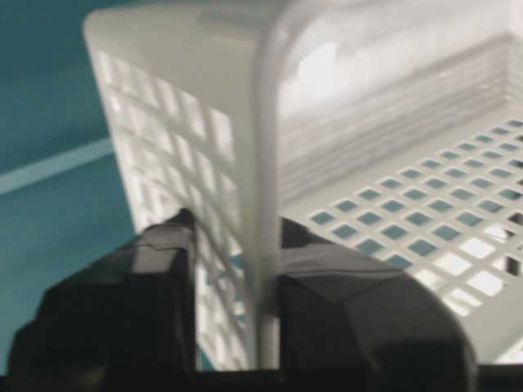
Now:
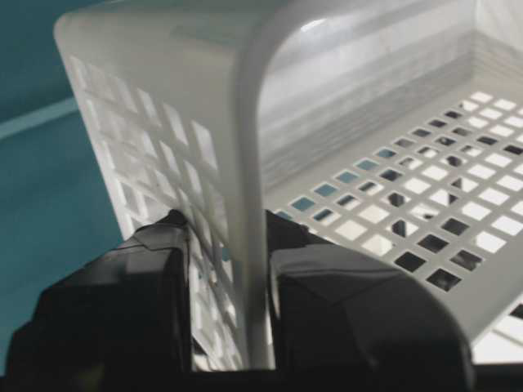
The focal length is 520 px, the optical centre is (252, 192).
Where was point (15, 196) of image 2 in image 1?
[122, 212]
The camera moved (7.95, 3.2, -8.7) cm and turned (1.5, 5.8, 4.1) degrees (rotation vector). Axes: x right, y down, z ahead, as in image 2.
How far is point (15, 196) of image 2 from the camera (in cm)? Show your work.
In image 1: (122, 212)
Lens distortion: small
Without the rotation = (122, 212) rotated by (-1.5, -5.8, -4.1) degrees = (67, 238)
Shift in x = 67 - 15 = 52 px
Pixels from centre = 67 - 252 = -185 px
Depth = (focal length * move right - pixels from centre * move ahead) / shift = (520 * 7.95 - (-185) * (-8.7)) / 52 = (4134 - 1609.5) / 52 = 2524.5 / 52 = 48.5 cm
